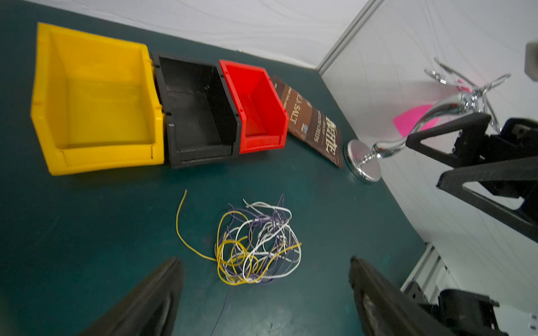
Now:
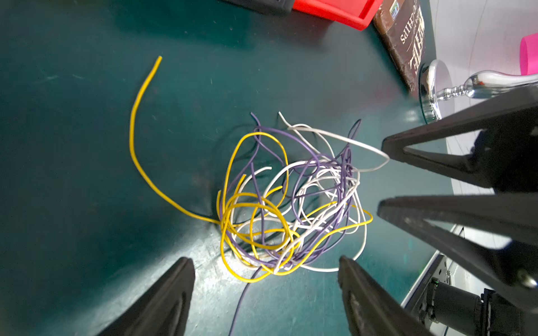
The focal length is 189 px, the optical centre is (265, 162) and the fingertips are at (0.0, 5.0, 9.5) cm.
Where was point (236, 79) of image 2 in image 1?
[219, 189]
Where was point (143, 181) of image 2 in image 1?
[182, 243]
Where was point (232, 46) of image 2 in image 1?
[217, 175]
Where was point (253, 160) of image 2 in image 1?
[231, 225]
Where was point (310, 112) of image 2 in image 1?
[262, 194]
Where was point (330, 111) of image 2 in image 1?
[275, 190]
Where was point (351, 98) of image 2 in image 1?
[289, 180]
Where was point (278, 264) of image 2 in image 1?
[247, 276]
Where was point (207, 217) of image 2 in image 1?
[210, 257]
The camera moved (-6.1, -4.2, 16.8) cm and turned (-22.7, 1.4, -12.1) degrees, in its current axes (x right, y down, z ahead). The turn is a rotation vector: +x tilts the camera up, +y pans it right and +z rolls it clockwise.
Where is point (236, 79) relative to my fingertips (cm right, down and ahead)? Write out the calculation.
In image 1: (219, 189)
Lens distortion: small, but non-square pixels can throw off triangulation
Depth by eye ≈ 15.5 cm
Right of the camera ≈ -2.4 cm
Down from the camera ≈ -6.4 cm
From the fingertips = (right, down, depth) − fingertips = (-2.4, -6.4, 15.5) − (0.0, 5.0, 9.5) = (-2.4, -11.4, 6.0) cm
Would the fingertips close on that exact spot? no
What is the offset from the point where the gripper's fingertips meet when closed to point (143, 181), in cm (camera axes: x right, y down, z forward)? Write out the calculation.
In image 1: (182, 243)
Lens distortion: small, but non-square pixels can throw off triangulation
Depth by eye ≈ 11.7 cm
Right of the camera = (x − centre x) × depth ÷ focal length = (143 − 265) × 11.7 ÷ 189 = -7.6 cm
Down from the camera = (y − centre y) × depth ÷ focal length = (181 − 162) × 11.7 ÷ 189 = 1.2 cm
From the fingertips = (right, down, depth) − fingertips = (-7.6, 1.2, 11.7) − (0.0, 5.0, 9.5) = (-7.6, -3.8, 2.2) cm
Would the fingertips close on that exact spot? no
